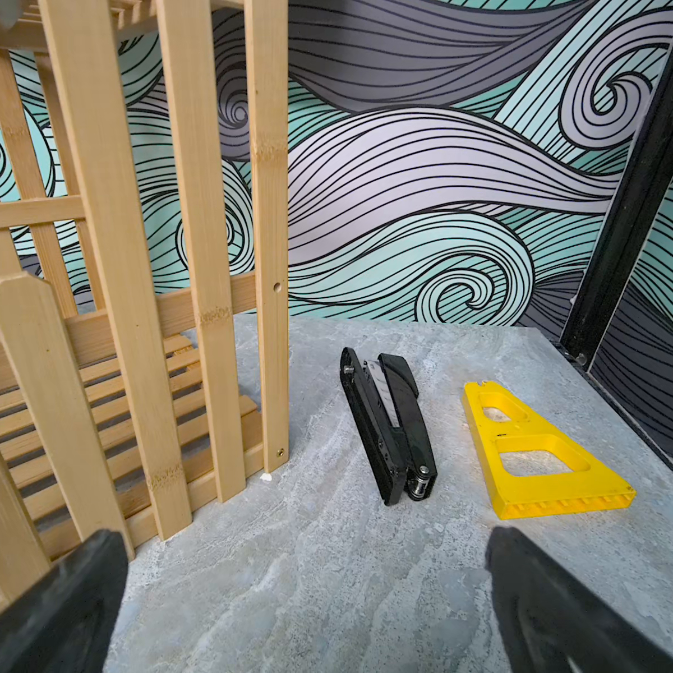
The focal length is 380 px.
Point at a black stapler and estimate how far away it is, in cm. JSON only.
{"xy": [380, 384], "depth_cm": 33.3}
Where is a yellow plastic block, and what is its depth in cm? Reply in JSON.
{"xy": [589, 489], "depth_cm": 25.3}
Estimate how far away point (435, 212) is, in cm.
45.6
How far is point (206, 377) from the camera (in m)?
0.212
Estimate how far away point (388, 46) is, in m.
0.392
